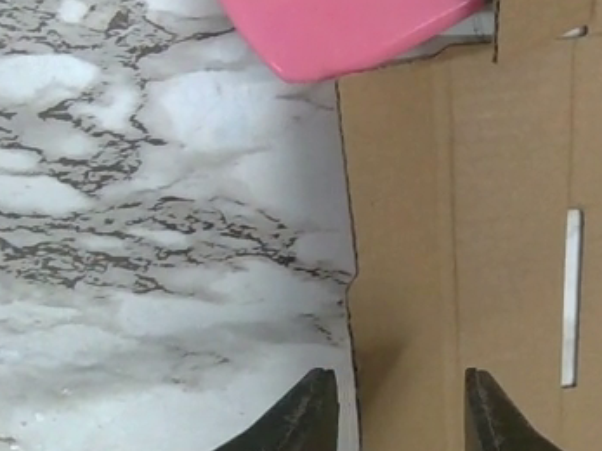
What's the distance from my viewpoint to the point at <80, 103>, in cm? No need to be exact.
16
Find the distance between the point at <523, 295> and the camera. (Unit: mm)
180
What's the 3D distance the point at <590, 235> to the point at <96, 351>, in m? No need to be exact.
0.12
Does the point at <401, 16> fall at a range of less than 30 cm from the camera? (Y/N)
Y.
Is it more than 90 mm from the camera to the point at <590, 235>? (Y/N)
Y.
